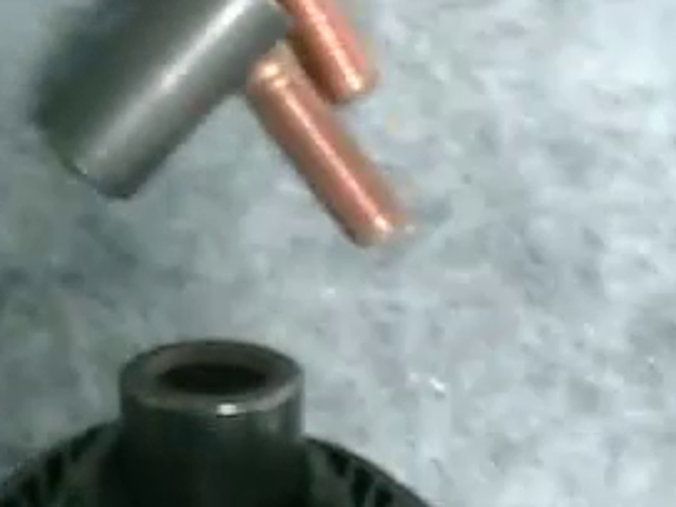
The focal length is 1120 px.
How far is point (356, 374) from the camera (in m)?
0.156
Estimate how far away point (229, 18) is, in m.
0.147
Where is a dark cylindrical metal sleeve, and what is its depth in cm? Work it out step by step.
Location: (187, 43)
Edges: (118, 28), (206, 116)
Size in pixels = sqrt((206 - 118)^2 + (116 - 28)^2) = 124 px
True size ≈ 1.6 cm
Depth = focal length * true size / size in pixels = 1120 * 1.6 / 124 = 14.5 cm
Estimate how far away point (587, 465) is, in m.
0.159
